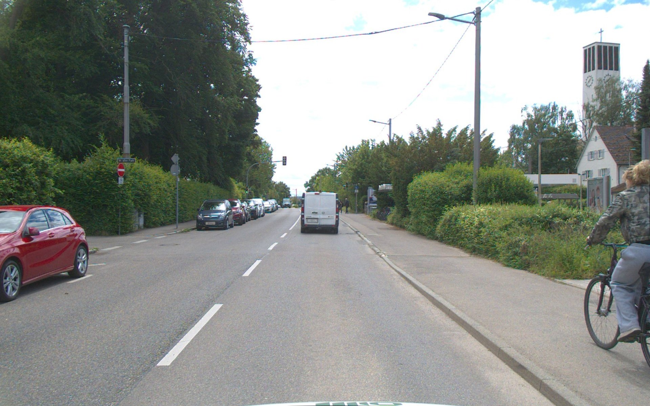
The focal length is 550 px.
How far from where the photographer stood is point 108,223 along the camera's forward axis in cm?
2408

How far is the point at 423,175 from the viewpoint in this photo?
93.3ft

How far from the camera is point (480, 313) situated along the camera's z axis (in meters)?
7.29

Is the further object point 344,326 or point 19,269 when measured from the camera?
point 19,269

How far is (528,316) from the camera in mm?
7109

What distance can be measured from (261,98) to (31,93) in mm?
28209

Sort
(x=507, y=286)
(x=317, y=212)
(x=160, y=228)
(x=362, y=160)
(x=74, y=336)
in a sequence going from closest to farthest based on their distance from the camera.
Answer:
(x=74, y=336) → (x=507, y=286) → (x=317, y=212) → (x=160, y=228) → (x=362, y=160)

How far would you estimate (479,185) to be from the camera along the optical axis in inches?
876

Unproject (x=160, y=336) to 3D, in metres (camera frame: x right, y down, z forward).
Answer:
(-1.90, 1.46, 6.11)

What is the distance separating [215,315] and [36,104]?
2776cm

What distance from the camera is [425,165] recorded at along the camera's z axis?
32010 millimetres

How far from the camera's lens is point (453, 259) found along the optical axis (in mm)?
14909

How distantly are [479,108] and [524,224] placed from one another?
916cm

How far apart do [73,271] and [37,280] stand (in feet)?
4.90

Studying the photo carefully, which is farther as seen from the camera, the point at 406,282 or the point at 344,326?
the point at 406,282

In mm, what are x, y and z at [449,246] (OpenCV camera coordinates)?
(4240, 1588, 19435)

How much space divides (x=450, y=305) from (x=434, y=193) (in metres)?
15.9

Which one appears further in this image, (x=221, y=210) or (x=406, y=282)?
(x=221, y=210)

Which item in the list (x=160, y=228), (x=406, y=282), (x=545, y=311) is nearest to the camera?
(x=545, y=311)

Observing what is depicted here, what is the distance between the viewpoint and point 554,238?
12024 millimetres

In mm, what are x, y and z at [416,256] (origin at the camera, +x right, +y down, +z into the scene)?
(2434, 1531, 15347)

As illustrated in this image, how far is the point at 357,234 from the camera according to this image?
87.2 feet

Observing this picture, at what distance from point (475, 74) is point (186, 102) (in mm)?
27930
